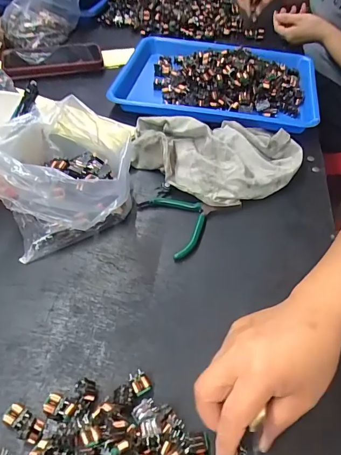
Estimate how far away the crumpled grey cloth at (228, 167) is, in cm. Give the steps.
Edges: (132, 149), (301, 164)
Physical size ≈ 22.8 cm
Size in the image = sqrt((301 - 132)^2 + (164 - 149)^2) = 170 px
Focal length ≈ 380 px
Distance from the camera = focal length * physical size / size in the image = 380 * 22.8 / 170 = 51.0 cm
